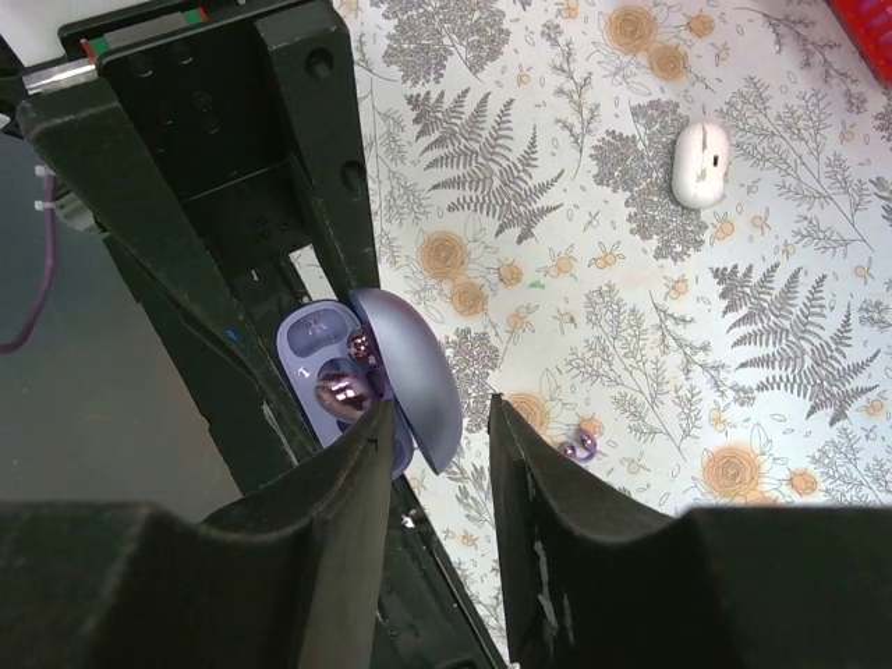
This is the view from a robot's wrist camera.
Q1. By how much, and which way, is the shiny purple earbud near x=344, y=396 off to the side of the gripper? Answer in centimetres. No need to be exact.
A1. left 3

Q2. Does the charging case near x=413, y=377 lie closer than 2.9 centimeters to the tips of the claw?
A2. yes

